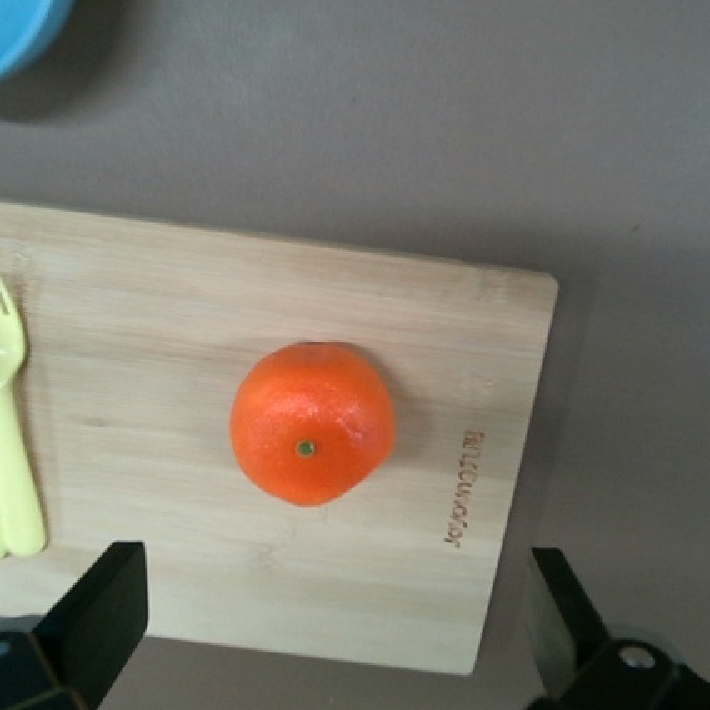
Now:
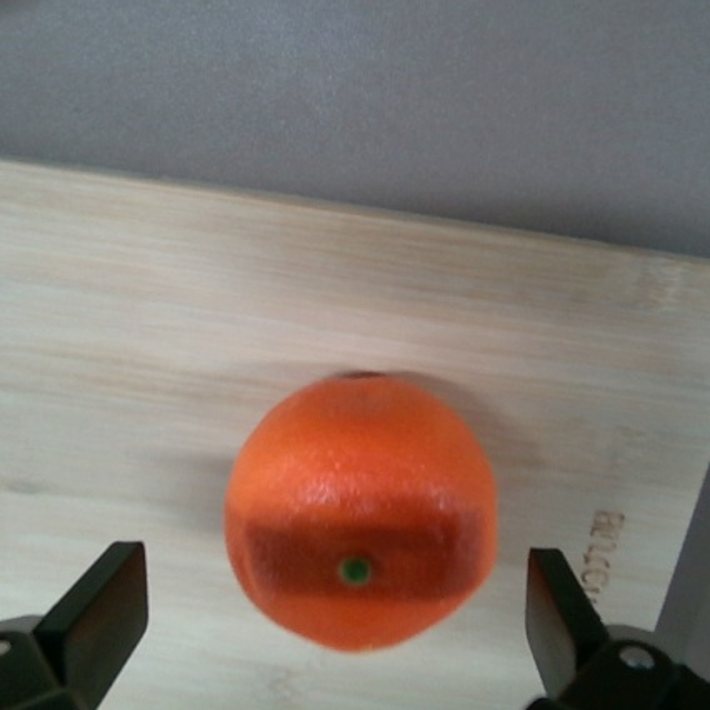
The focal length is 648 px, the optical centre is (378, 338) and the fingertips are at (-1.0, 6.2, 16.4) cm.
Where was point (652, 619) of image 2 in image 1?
[507, 502]
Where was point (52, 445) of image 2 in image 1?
[116, 393]
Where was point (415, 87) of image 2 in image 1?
[344, 166]
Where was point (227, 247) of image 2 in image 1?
[229, 265]
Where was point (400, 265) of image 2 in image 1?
[335, 276]
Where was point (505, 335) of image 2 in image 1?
[401, 318]
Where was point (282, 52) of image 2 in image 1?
[262, 146]
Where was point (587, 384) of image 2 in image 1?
[453, 348]
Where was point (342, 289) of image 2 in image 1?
[300, 291]
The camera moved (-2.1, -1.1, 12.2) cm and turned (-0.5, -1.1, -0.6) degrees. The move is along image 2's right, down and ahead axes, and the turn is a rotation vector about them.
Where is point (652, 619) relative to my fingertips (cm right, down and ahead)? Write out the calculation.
In image 1: (507, 502)
Lens distortion: small
With the camera's turn undone = (507, 502) rotated by (0.5, 1.1, 0.6) degrees = (518, 498)
Parallax in x = 518 - 652 = -134 px
Pixels from centre = 518 - 378 = 140 px
Depth = (focal length × move right - pixels from centre × move ahead) / parallax = (648 × (-2.1) - 140 × 12.2) / (-134) = (-1360.8 - 1708) / (-134) = -3068.8 / (-134) = 22.9 cm
Right of the camera = (x - centre x) × depth / focal length = (652 - 378) × 22.9 / 648 = 9.7 cm
Down from the camera = (y - centre y) × depth / focal length = (619 - 338) × 22.9 / 648 = 9.9 cm
From the fingertips = (right, down, depth) - fingertips = (9.7, 9.9, 22.9) - (-1.0, 6.2, 16.4) = (10.7, 3.7, 6.5) cm
Would the fingertips close on that exact spot? no
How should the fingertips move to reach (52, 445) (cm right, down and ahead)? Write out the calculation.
In image 1: (116, 393)
Lens distortion: small
With the camera's turn undone = (116, 393) rotated by (0.5, 1.1, 0.6) degrees = (130, 384)
Parallax in x = 130 - 52 = 78 px
Pixels from centre = 130 - 378 = -248 px
Depth = (focal length × move right - pixels from centre × move ahead) / parallax = (648 × (-2.1) - (-248) × 12.2) / 78 = (-1360.8 - (-3025.6)) / 78 = 1664.8 / 78 = 21.3 cm
Right of the camera = (x - centre x) × depth / focal length = (52 - 378) × 21.3 / 648 = -10.7 cm
Down from the camera = (y - centre y) × depth / focal length = (445 - 338) × 21.3 / 648 = 3.5 cm
From the fingertips = (right, down, depth) - fingertips = (-10.7, 3.5, 21.3) - (-1.0, 6.2, 16.4) = (-9.7, -2.7, 4.9) cm
Would the fingertips close on that exact spot? no
